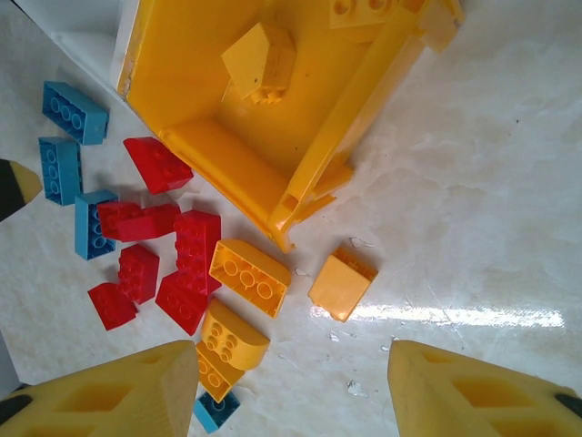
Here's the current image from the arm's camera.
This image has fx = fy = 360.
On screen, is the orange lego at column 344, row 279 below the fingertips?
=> no
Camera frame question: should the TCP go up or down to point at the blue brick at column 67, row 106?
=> up
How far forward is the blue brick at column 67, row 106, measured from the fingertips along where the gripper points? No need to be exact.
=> roughly 10 inches
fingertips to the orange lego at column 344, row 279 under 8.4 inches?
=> yes
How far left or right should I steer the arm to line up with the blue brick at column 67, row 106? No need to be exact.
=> left 8 inches
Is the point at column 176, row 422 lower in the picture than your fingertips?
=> yes
